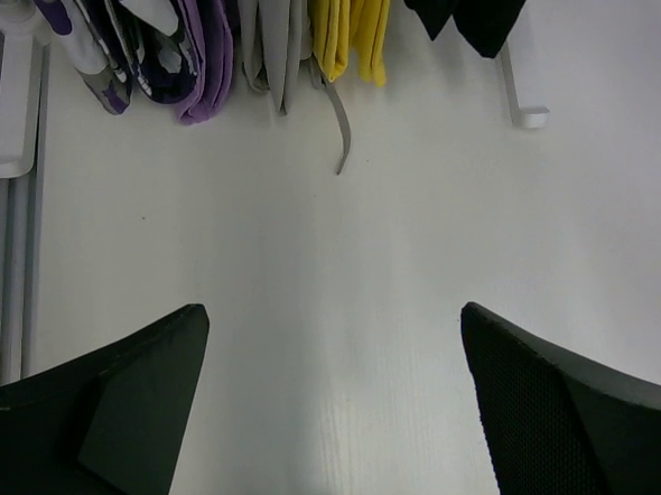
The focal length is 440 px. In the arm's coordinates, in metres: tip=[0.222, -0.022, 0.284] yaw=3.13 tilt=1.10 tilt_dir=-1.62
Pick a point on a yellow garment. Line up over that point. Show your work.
Yellow garment: pixel (370, 44)
Where the gripper would land: (316, 344)
Offset right in the image ≈ 0.044 m
Offset up in the image ≈ 0.252 m
Image right, in the arm's axes = (cos(yaw), sin(yaw)) = (cos(3.13), sin(3.13)) = (-1.000, 0.012)
Image up, in the arm's axes = (-sin(yaw), cos(yaw)) = (-0.012, -1.000)
Move = offset right · image right + offset up · image up = 0.044 · (-1.000, 0.012) + 0.252 · (-0.012, -1.000) = (-0.047, -0.251) m
Target = tip + move = (0.222, -0.022) + (-0.047, -0.251) = (0.175, -0.273) m
Length of the move = √((-0.047)² + (-0.251)²) = 0.255 m
Lined up already (within 0.02 m)? 0.255 ≥ 0.02, so no
